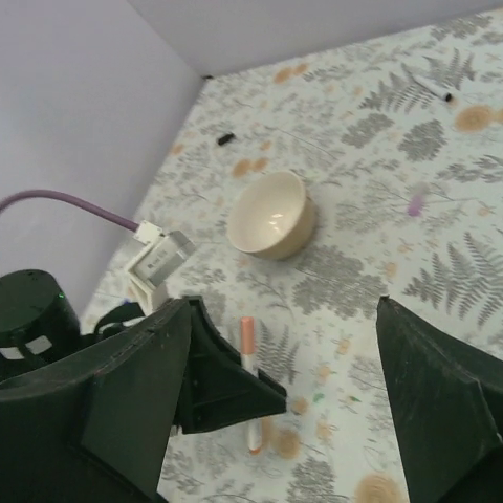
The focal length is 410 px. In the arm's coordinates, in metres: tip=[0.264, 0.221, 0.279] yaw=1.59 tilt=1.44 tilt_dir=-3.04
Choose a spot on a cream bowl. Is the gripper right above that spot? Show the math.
Cream bowl: at (271, 217)
Going straight down, the gripper lands at: (457, 421)
Offset right in the picture ≈ -0.182 m
Offset up in the picture ≈ 0.271 m
Picture right, in the arm's axes = (cos(yaw), sin(yaw)) = (cos(1.59), sin(1.59)) = (-0.019, 1.000)
Picture up, in the arm's axes = (-sin(yaw), cos(yaw)) = (-1.000, -0.019)
Move = offset right · picture right + offset up · picture up = -0.182 · (-0.019, 1.000) + 0.271 · (-1.000, -0.019) = (-0.268, -0.187) m
Target = tip + move = (0.264, 0.221) + (-0.268, -0.187) = (-0.004, 0.034) m
Length of the move = √((-0.268)² + (-0.187)²) = 0.327 m
Lined up (within 0.02 m)? 0.327 ≥ 0.02, so no
